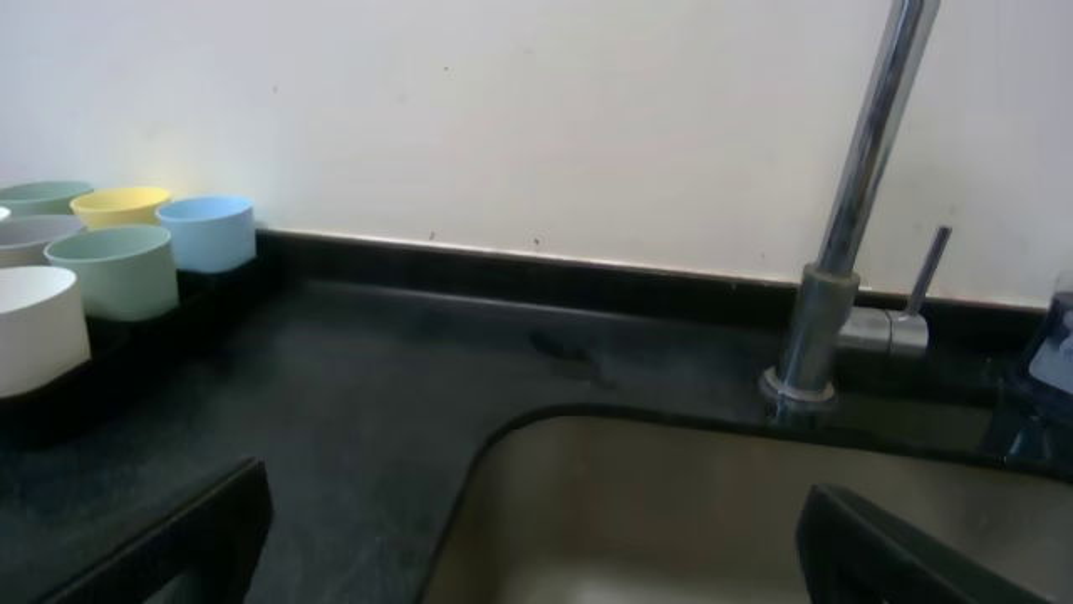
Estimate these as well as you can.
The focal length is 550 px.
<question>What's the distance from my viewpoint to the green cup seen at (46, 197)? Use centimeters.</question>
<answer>54.5 cm.</answer>
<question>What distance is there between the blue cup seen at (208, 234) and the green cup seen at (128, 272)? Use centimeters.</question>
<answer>8.9 cm.</answer>
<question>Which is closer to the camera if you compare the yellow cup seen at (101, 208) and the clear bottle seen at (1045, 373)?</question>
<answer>The clear bottle.</answer>
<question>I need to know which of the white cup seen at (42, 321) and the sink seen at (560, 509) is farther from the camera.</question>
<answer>The sink.</answer>
